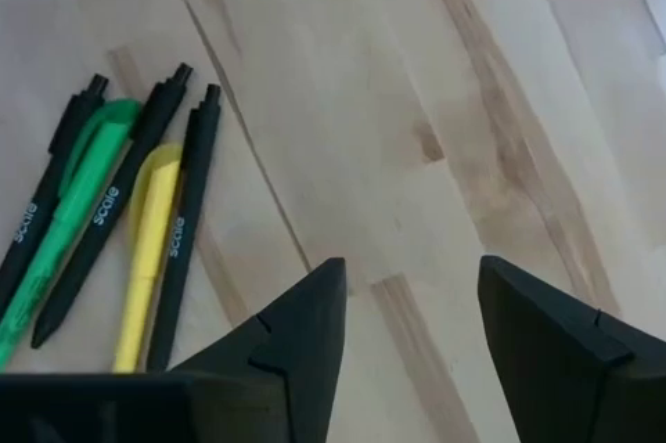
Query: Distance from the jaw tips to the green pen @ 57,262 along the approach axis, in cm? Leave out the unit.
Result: 8.4
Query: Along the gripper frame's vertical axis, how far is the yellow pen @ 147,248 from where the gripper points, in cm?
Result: 3.4 down
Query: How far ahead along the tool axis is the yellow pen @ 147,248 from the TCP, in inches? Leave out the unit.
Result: 3.5
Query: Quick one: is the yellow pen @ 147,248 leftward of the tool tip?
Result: yes
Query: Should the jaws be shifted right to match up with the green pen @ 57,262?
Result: no
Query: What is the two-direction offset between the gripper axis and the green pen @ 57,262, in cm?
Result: 15.6 left, 3.9 down
